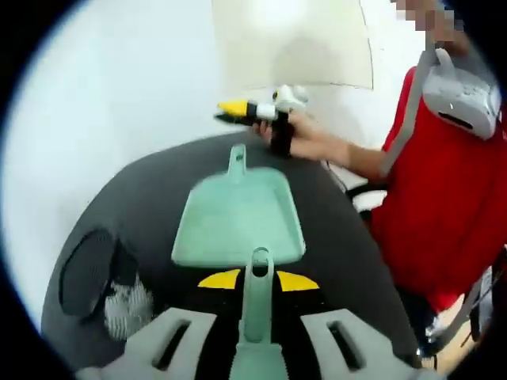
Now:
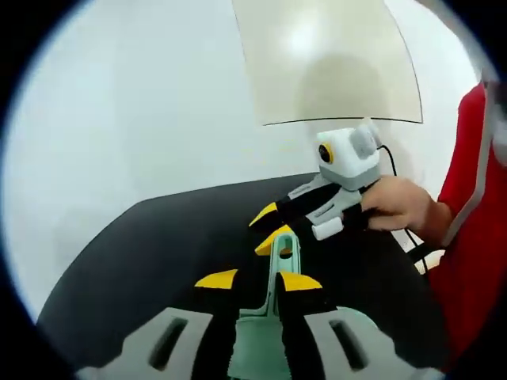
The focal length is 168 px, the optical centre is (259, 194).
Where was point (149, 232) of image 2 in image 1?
[145, 177]
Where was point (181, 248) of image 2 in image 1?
[174, 178]
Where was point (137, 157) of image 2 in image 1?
[125, 127]
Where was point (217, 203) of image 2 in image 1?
[196, 151]
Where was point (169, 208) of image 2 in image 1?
[158, 161]
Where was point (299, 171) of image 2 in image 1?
hidden
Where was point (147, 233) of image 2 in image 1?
[144, 179]
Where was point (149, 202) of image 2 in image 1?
[137, 162]
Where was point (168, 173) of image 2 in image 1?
[153, 136]
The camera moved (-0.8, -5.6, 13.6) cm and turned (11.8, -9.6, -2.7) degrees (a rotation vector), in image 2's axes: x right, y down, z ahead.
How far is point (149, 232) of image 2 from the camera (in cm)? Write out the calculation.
In image 1: (145, 177)
Lens distortion: too large to triangulate
Depth by eye: about 29.8 cm
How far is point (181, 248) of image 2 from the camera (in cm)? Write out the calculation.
In image 1: (174, 178)
Lens distortion: too large to triangulate
Depth by eye: about 23.5 cm
